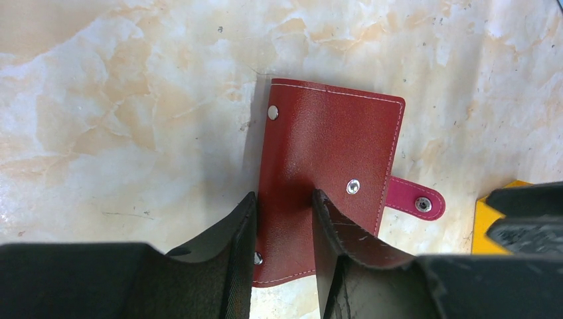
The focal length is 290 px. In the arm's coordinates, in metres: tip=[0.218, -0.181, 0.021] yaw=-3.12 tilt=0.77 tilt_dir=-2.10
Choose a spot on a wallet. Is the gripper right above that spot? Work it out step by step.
Wallet: at (333, 124)
Where the gripper would land: (286, 196)
Error right in the picture: about 0.020 m
Error up in the picture: about 0.038 m
Picture right, in the arm's axes = (cos(yaw), sin(yaw)) = (cos(-3.12), sin(-3.12)) = (-1.000, -0.022)
Picture up, in the arm's axes = (-sin(yaw), cos(yaw)) = (0.022, -1.000)
Move = error right * picture right + error up * picture up = 0.020 * (-1.000, -0.022) + 0.038 * (0.022, -1.000) = (-0.019, -0.038) m
Goal = tip + move = (0.218, -0.181) + (-0.019, -0.038) = (0.199, -0.219) m
Length of the move = sqrt((-0.019)^2 + (-0.038)^2) = 0.042 m
Lined up (within 0.02 m)? 0.042 >= 0.02, so no
